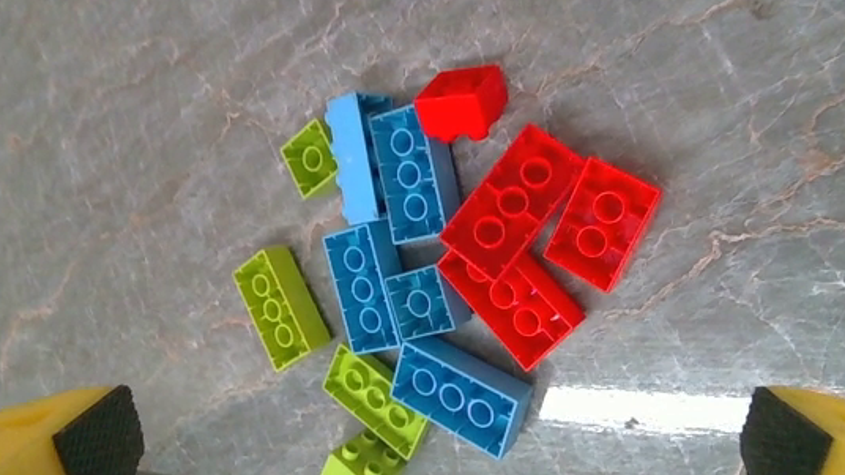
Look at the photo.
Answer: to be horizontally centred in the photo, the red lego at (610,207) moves left.
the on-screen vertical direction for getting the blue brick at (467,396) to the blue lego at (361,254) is up
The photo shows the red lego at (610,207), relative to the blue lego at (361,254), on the right.
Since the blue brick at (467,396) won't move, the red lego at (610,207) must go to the left in the image to meet it.
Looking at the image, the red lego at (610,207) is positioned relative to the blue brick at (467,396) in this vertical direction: up.
